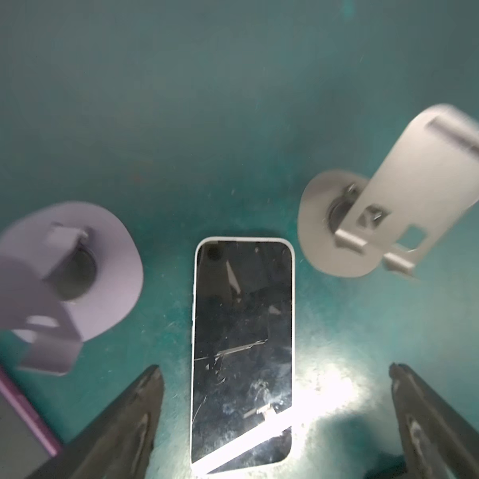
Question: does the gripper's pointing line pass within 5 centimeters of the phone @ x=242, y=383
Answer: No.

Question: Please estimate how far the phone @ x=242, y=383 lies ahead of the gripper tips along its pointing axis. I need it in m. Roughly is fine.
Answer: 0.06 meters.

